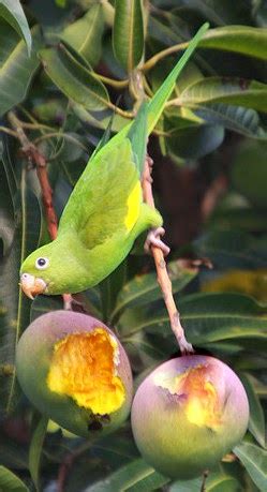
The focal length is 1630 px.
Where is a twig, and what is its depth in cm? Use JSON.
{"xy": [42, 180], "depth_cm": 121.0}
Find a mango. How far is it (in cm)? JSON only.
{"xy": [75, 372], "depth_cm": 107.9}
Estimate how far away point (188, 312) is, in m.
1.32
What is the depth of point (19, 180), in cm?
129.0
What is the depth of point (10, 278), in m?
1.23
